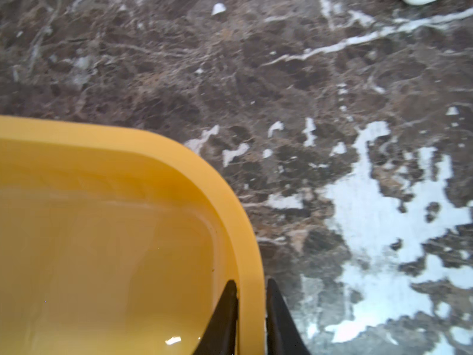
From the fingertips, how far forward (along the gripper axis) is the yellow tray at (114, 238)? I need it in meters. Digits only. -> 0.03
Would you say the yellow tray is left or right of the gripper? -> left
